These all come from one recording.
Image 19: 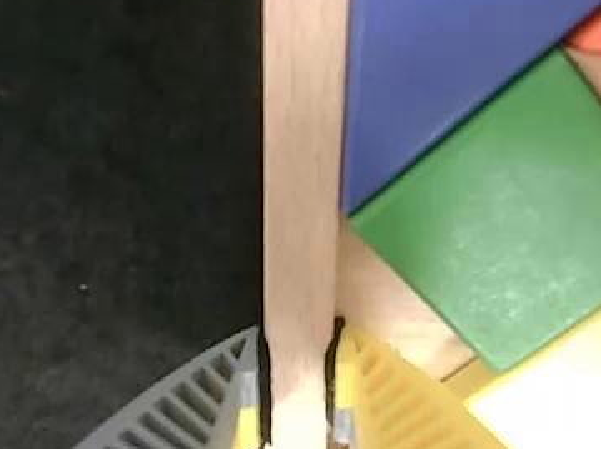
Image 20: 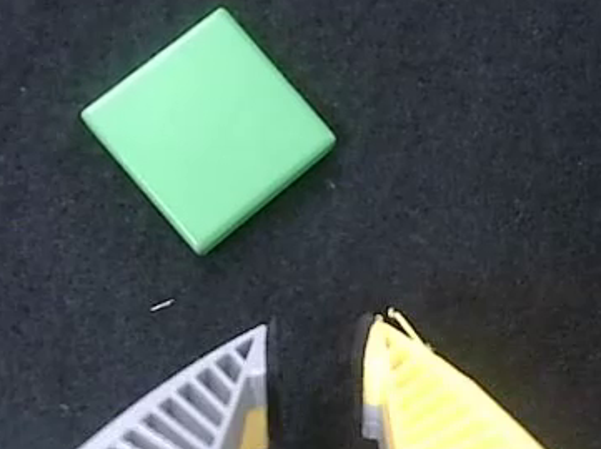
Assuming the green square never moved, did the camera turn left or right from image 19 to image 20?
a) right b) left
a

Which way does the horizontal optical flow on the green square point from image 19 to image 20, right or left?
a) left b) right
a

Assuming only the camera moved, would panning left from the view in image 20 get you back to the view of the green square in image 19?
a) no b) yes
b

